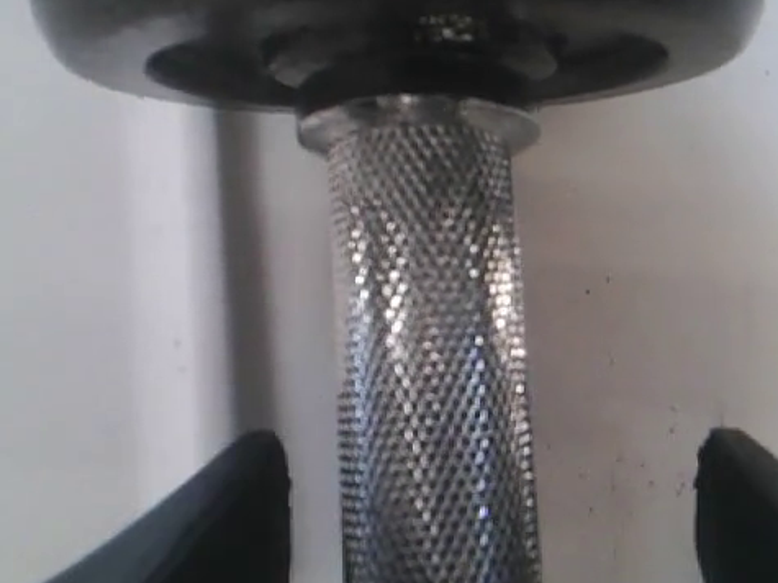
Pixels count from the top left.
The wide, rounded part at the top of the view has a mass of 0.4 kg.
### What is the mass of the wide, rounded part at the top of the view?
0.4 kg

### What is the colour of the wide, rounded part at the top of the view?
Black

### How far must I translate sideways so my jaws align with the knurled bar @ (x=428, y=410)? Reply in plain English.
From here, 8 mm to the left.

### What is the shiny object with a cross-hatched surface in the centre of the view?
A knurled metal handle

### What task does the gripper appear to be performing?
The gripper appears to be positioned to grasp a knurled metal handle.

